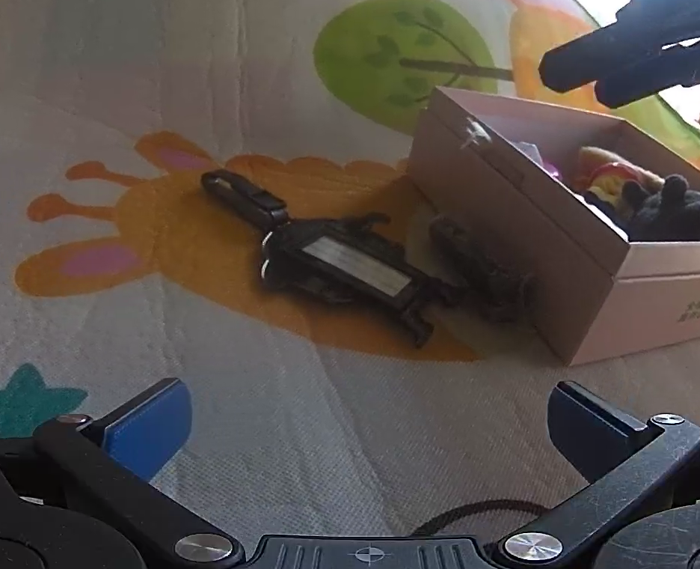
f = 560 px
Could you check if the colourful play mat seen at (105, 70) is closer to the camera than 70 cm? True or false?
true
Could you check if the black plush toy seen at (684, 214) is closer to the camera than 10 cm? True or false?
false
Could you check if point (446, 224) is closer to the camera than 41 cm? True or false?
true
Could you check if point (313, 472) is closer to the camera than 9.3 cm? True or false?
false
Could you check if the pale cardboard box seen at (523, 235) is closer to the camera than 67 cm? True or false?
true
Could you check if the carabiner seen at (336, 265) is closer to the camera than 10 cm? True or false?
false
